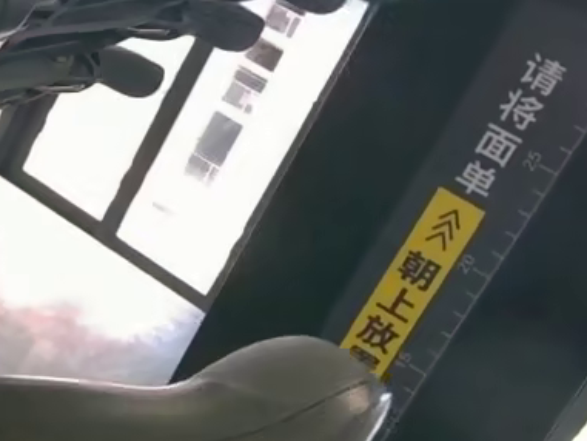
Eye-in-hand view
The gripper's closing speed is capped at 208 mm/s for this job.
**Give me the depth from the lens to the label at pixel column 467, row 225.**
0.19 metres

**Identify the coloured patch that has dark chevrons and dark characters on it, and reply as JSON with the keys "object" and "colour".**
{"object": "printed instruction strip", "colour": "yellow"}

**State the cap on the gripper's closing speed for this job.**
208 mm/s

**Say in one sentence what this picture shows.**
A tilted close-up shows a dark surface with Chinese lettering and a ruler scale, with a smooth grey-beige object in front of it and bright panes to the left.

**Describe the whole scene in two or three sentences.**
A dark surface on the right carries white Chinese characters, a yellow strip with chevrons and more characters, and a ruler scale running alongside. A smooth grey-beige rounded object reaches in along the bottom, and dark finger-like parts with cables are at the top left. Behind them are bright, overexposed panes divided by dark bars.

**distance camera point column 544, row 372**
0.18 metres

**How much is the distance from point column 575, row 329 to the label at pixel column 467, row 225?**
0.04 metres

